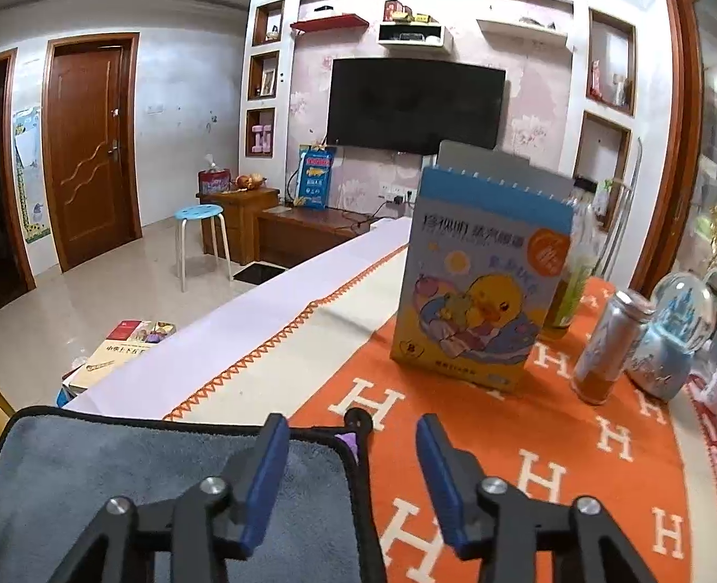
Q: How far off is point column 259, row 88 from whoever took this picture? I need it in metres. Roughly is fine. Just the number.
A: 2.20
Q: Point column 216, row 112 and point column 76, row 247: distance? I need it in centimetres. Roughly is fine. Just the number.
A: 203
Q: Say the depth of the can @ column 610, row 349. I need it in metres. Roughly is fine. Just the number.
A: 0.25
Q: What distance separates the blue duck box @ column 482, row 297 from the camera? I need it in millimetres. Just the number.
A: 250
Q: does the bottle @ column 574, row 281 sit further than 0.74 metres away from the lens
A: no
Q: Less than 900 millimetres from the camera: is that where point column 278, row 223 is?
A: no
